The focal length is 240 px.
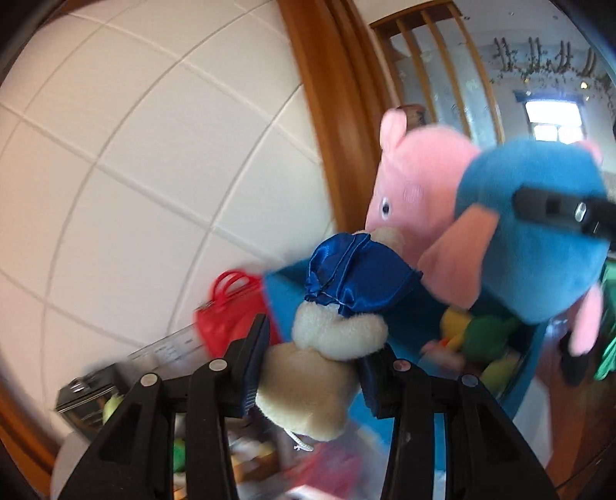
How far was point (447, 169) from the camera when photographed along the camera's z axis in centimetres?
10.8

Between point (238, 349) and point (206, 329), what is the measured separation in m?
0.536

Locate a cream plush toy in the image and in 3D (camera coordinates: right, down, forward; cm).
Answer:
[304,392], at (-0.1, 5.4, 8.6)

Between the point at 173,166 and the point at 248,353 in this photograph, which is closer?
the point at 248,353

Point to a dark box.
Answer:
[85, 392]

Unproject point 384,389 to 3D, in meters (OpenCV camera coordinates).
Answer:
(0.026, 0.043, 0.067)

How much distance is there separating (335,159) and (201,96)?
0.508 m

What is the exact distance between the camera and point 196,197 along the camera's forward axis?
61.5 centimetres

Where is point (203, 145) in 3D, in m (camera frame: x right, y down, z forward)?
(-0.308, -0.343, 0.599)

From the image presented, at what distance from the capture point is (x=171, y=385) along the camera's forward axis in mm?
69

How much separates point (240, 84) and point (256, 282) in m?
0.670

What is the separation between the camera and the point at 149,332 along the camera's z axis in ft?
1.839

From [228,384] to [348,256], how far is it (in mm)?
80

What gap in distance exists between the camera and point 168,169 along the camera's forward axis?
54.8 centimetres

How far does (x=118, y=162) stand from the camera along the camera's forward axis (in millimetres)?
449

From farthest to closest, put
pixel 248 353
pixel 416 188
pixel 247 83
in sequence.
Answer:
pixel 247 83, pixel 416 188, pixel 248 353

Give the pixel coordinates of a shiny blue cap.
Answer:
(358, 273)

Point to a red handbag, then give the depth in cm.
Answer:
(227, 312), 57.8 cm

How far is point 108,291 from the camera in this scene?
477mm

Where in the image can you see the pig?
[512,215]

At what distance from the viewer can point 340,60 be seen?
2.242 feet
